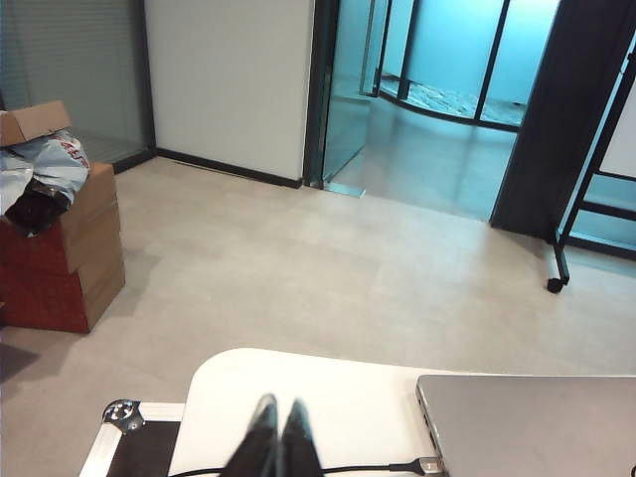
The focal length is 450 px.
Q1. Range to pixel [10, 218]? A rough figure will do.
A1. 108 cm

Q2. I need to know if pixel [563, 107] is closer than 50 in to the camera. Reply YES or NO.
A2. NO

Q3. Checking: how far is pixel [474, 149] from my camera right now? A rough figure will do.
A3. 364 cm

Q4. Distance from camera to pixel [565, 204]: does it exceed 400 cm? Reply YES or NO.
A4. NO

